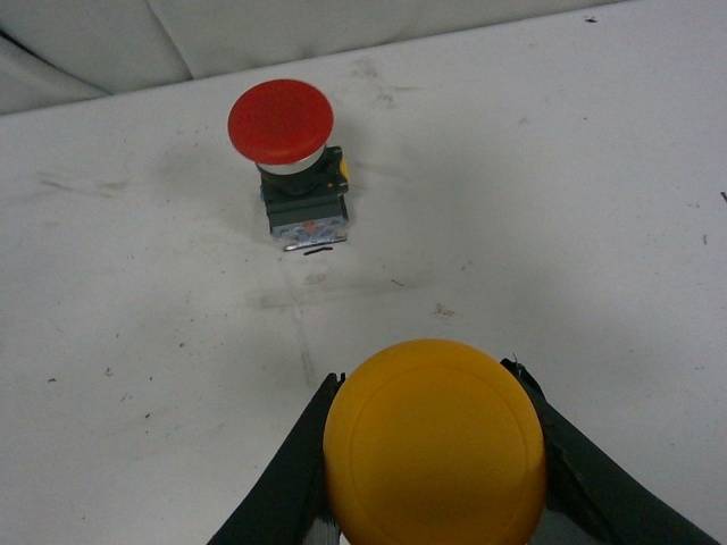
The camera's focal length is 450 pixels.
distance the surface at (x=691, y=130) to the button at (x=431, y=444): 26.4 cm
nearer the camera, the surface at (x=151, y=154) or the button at (x=431, y=444): The button at (x=431, y=444)
the surface at (x=33, y=403) camera range: 20.4 cm
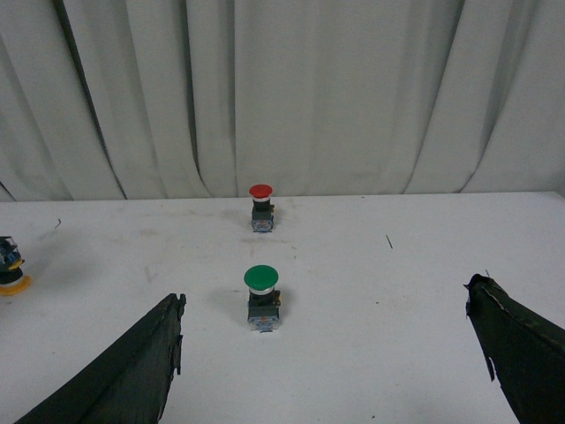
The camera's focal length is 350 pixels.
distance the surface at (x=292, y=394) to the green button at (x=263, y=296): 10.4 cm
nearer the camera, the green button at (x=263, y=296) or the surface at (x=493, y=287): The surface at (x=493, y=287)
the surface at (x=73, y=94) camera range: 58.6 cm
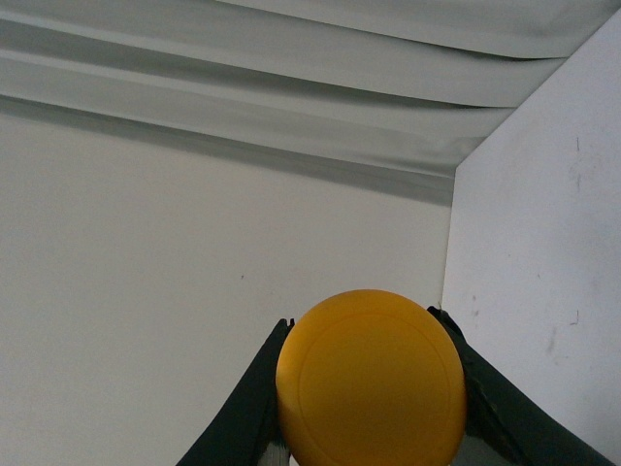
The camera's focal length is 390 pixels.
distance the cap at (x=371, y=382) to the surface at (x=421, y=331): 1.4 cm
nearer the camera, the cap at (x=371, y=382) or the surface at (x=361, y=66): The cap at (x=371, y=382)
the surface at (x=219, y=116) camera range: 76.9 cm
